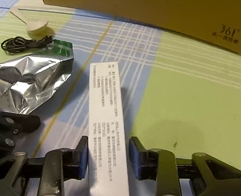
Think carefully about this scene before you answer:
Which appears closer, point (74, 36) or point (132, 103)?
point (132, 103)

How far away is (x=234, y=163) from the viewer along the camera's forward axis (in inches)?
6.36

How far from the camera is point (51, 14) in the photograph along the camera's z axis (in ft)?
0.976

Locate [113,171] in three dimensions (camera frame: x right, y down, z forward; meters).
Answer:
(-0.003, 0.042, 0.112)

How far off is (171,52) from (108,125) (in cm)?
14.9

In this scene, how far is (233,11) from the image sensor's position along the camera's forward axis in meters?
0.192

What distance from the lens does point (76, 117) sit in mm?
197

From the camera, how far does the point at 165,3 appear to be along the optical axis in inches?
8.95

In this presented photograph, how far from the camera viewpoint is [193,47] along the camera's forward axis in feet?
0.802

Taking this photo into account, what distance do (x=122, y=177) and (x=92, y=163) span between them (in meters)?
0.020

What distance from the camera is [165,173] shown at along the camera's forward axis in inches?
2.95

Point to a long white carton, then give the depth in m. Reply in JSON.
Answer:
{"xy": [107, 111], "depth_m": 0.138}

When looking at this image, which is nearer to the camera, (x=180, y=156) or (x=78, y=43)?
(x=180, y=156)

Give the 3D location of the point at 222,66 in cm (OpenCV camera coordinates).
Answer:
(12.6, -3.7, 22.7)

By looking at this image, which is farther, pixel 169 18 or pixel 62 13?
pixel 62 13

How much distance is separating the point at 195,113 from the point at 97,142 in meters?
0.114

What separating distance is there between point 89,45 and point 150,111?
118 millimetres

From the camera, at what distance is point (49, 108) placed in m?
0.202
